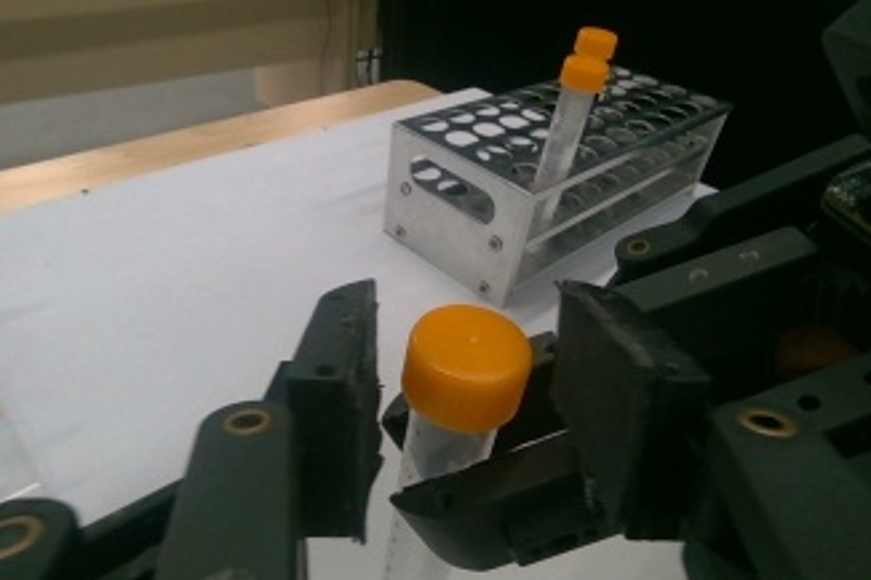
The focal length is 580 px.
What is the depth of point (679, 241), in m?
0.127
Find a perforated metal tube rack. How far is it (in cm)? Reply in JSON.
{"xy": [466, 217], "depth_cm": 32.1}
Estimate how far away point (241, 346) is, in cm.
28.9
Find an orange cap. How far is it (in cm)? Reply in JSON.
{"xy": [466, 372], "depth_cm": 9.4}
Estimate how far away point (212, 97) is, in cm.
228.1
